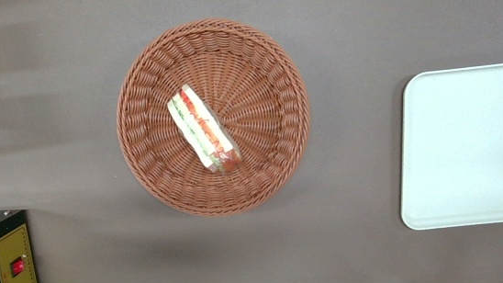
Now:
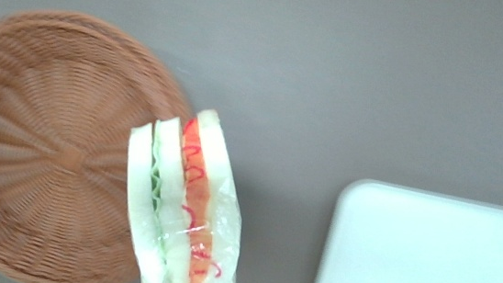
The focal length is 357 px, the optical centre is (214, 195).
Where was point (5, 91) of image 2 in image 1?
[155, 89]
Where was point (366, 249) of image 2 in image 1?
[431, 124]
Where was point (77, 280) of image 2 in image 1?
[240, 202]
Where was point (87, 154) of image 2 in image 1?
[221, 116]
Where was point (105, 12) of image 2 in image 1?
[208, 14]
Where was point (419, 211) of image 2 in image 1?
[463, 85]
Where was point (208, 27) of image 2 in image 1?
[282, 2]
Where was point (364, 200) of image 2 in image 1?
[421, 89]
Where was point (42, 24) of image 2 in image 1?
[183, 33]
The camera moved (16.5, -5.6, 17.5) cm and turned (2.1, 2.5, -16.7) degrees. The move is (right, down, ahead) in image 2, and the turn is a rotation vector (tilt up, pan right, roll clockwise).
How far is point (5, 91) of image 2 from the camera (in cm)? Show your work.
In image 1: (155, 89)
Lens distortion: small
With the camera's turn undone = (155, 89) rotated by (-2.1, -2.5, 16.7) degrees = (171, 88)
Parallax in x = 171 − 5 = 166 px
Pixels from centre = 171 − 214 = -43 px
Depth = (focal length × move right − pixels from centre × move ahead) / parallax = (357 × 16.5 − (-43) × 17.5) / 166 = (5890.5 − (-752.5)) / 166 = 6643 / 166 = 40.0 cm
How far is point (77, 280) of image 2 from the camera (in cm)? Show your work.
In image 1: (240, 202)
Lens distortion: small
With the camera's turn undone = (240, 202) rotated by (-2.1, -2.5, 16.7) degrees = (220, 220)
Parallax in x = 220 − 77 = 143 px
Pixels from centre = 220 − 214 = 6 px
Depth = (focal length × move right − pixels from centre × move ahead) / parallax = (357 × 16.5 − 6 × 17.5) / 143 = (5890.5 − 105) / 143 = 5785.5 / 143 = 40.5 cm
